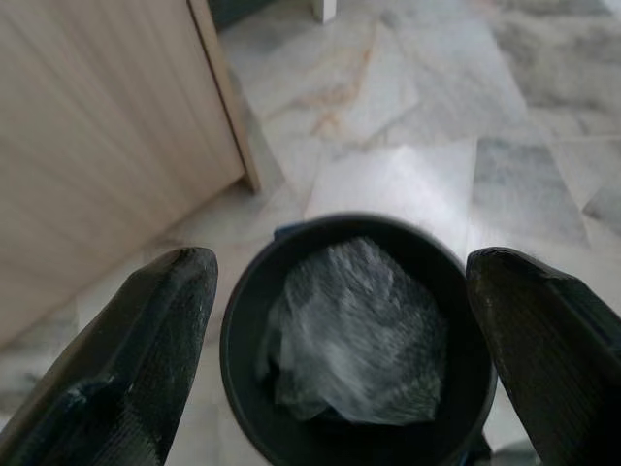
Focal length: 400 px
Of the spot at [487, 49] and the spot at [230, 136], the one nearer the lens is the spot at [230, 136].
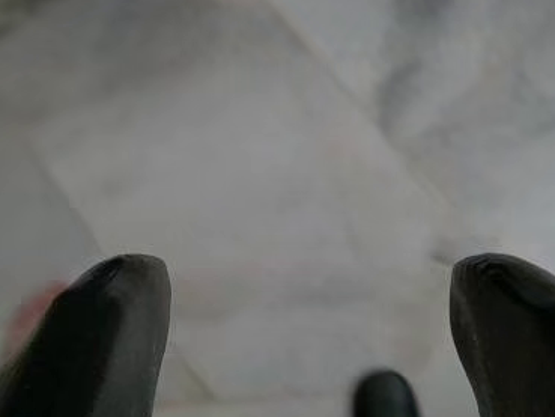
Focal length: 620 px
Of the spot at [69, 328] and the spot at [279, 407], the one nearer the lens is the spot at [69, 328].
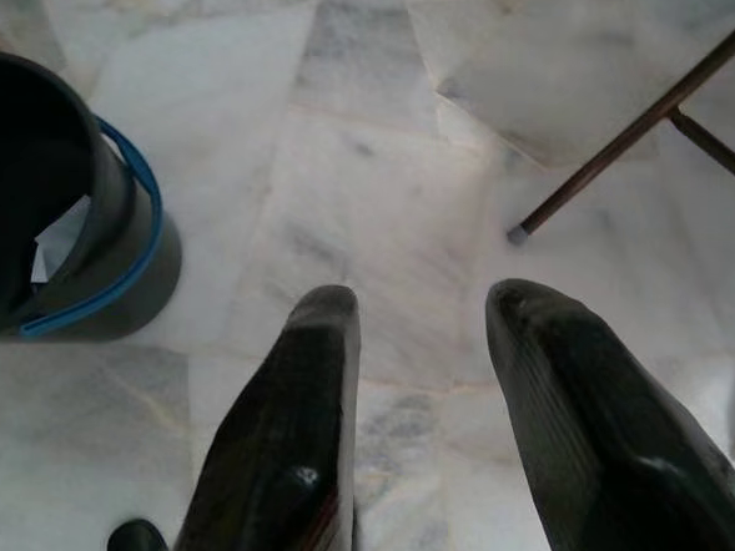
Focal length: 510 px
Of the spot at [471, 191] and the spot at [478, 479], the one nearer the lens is the spot at [478, 479].
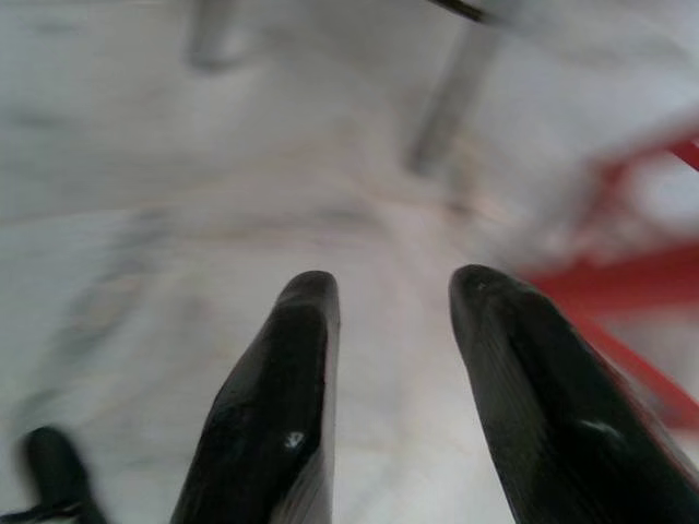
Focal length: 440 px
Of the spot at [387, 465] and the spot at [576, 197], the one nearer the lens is the spot at [387, 465].
